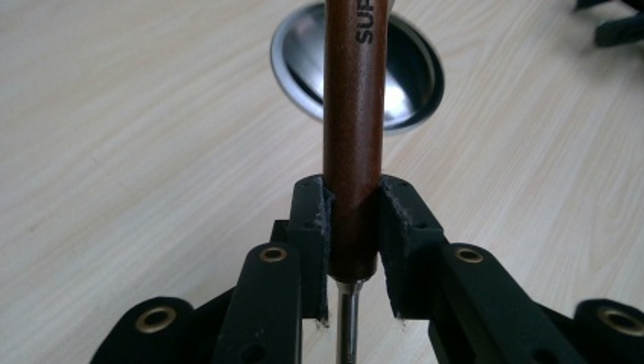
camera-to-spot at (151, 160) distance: 21 cm
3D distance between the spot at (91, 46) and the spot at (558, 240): 37 cm
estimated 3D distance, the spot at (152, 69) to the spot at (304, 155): 13 cm
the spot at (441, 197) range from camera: 24 cm
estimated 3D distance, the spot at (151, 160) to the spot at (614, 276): 33 cm
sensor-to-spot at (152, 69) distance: 24 cm
